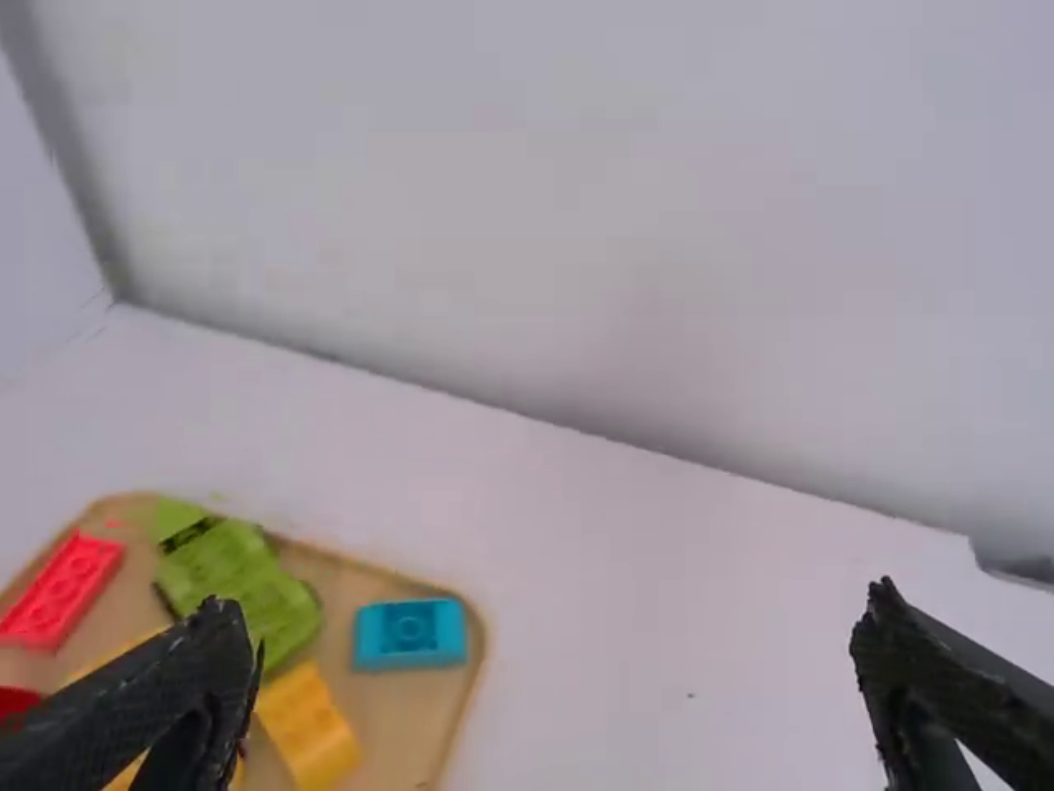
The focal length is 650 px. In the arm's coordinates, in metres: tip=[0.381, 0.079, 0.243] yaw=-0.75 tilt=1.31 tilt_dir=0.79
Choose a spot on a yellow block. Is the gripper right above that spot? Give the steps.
Yellow block: pixel (308, 725)
Spot straight below the gripper: below the image
Gap right in the image ≈ -0.086 m
Gap up in the image ≈ 0.083 m
Image right, in the arm's axes = (cos(yaw), sin(yaw)) = (cos(-0.75), sin(-0.75)) = (0.732, -0.682)
Image up, in the arm's axes = (-sin(yaw), cos(yaw)) = (0.682, 0.732)
Move = gap right * image right + gap up * image up = -0.086 * (0.732, -0.682) + 0.083 * (0.682, 0.732) = (-0.006, 0.119) m
Target = tip + move = (0.381, 0.079) + (-0.006, 0.119) = (0.375, 0.198) m
Length of the move = sqrt((-0.006)^2 + 0.119^2) = 0.119 m
Lined up (within 0.02 m)? 0.119 >= 0.02, so no
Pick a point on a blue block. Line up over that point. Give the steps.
Blue block: pixel (409, 631)
Spot straight below the gripper: below the image
Gap right in the image ≈ -0.044 m
Gap up in the image ≈ 0.135 m
Image right, in the arm's axes = (cos(yaw), sin(yaw)) = (cos(-0.75), sin(-0.75)) = (0.732, -0.682)
Image up, in the arm's axes = (-sin(yaw), cos(yaw)) = (0.682, 0.732)
Move = gap right * image right + gap up * image up = -0.044 * (0.732, -0.682) + 0.135 * (0.682, 0.732) = (0.060, 0.129) m
Target = tip + move = (0.381, 0.079) + (0.060, 0.129) = (0.441, 0.208) m
Length of the move = sqrt(0.060^2 + 0.129^2) = 0.142 m
Lined up before the move (within 0.02 m)? 0.142 >= 0.02, so no
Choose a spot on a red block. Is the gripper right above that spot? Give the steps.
Red block: pixel (65, 590)
Spot straight below the gripper: below the image
Gap right in the image ≈ -0.240 m
Gap up in the image ≈ 0.154 m
Image right, in the arm's axes = (cos(yaw), sin(yaw)) = (cos(-0.75), sin(-0.75)) = (0.732, -0.682)
Image up, in the arm's axes = (-sin(yaw), cos(yaw)) = (0.682, 0.732)
Move = gap right * image right + gap up * image up = -0.240 * (0.732, -0.682) + 0.154 * (0.682, 0.732) = (-0.071, 0.276) m
Target = tip + move = (0.381, 0.079) + (-0.071, 0.276) = (0.310, 0.355) m
Length of the move = sqrt((-0.071)^2 + 0.276^2) = 0.285 m
Lined up (within 0.02 m)? 0.285 >= 0.02, so no
